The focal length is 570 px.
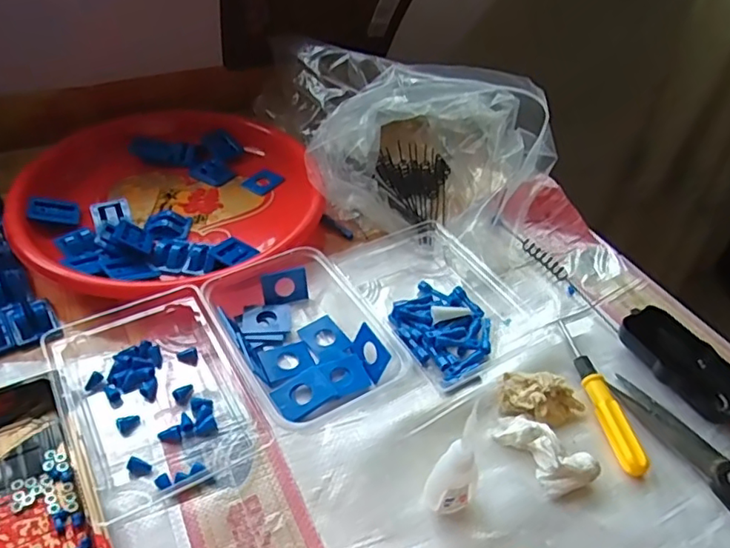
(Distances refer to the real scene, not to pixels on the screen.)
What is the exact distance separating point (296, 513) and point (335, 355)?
0.135 meters

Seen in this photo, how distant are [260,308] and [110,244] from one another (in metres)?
0.159

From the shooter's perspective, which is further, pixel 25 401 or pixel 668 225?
pixel 668 225

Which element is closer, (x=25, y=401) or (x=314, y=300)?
(x=25, y=401)

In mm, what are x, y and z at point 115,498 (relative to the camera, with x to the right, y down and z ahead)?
(-164, 147, 374)

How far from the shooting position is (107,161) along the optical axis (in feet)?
2.141

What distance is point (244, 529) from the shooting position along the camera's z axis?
1.201 ft

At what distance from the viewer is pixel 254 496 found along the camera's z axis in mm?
382

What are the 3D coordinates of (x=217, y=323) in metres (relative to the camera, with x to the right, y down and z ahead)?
(-0.118, 0.040, 0.453)

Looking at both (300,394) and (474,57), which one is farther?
(474,57)

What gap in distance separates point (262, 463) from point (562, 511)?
8.27 inches

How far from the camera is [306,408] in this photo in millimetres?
434

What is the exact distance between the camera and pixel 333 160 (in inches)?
23.81

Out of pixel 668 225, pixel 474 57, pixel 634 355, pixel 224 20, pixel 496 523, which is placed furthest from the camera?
pixel 668 225

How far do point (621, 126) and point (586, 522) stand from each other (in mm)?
1229

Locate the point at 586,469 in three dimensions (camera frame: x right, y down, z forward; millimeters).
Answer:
(153, 136, 395)

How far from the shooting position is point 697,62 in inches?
49.57

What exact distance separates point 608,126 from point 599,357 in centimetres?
108.2

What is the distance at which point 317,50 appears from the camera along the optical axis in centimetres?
63.0

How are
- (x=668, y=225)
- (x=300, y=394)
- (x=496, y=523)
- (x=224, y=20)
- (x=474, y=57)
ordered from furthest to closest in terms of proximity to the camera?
(x=668, y=225) > (x=474, y=57) > (x=224, y=20) > (x=300, y=394) > (x=496, y=523)

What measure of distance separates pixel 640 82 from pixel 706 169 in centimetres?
32.9

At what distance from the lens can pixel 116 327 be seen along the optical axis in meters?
0.490

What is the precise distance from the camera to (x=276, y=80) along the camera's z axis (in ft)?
2.280
